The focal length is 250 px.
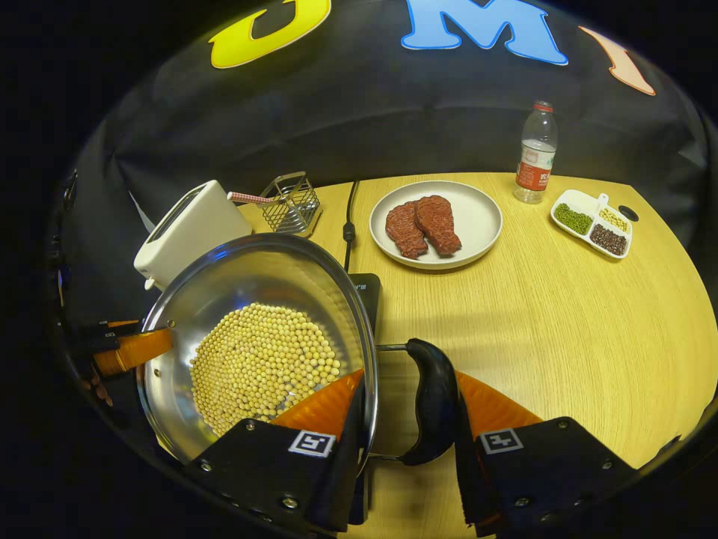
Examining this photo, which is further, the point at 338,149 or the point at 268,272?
the point at 338,149

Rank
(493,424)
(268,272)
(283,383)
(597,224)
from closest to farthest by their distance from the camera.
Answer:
(493,424)
(283,383)
(268,272)
(597,224)

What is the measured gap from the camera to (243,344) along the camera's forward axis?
21.5 cm

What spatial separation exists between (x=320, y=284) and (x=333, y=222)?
291 millimetres

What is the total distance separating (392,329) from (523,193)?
36.5cm

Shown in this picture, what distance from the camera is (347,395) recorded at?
0.341 ft

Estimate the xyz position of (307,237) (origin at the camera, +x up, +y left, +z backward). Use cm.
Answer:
(6.9, 10.1, -45.1)

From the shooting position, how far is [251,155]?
0.460 meters

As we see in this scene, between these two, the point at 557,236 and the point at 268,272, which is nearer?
the point at 268,272

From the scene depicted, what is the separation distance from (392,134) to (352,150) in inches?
3.67

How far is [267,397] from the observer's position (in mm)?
172

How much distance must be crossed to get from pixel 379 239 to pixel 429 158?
0.269m

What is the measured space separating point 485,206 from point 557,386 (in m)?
0.336

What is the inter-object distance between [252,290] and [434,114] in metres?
0.471

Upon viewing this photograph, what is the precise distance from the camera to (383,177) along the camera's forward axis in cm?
52.3

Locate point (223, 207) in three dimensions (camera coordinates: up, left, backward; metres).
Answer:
(0.125, 0.251, -0.373)

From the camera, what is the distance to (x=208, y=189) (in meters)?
0.330

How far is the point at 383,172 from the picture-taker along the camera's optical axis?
0.509 metres

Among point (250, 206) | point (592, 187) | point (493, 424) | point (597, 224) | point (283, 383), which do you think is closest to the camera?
point (493, 424)

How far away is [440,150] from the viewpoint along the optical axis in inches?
17.25

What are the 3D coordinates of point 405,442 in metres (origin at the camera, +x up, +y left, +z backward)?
(-0.208, -0.039, -0.188)

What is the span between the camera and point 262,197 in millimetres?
426

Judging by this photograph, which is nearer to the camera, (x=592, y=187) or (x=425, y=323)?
(x=425, y=323)
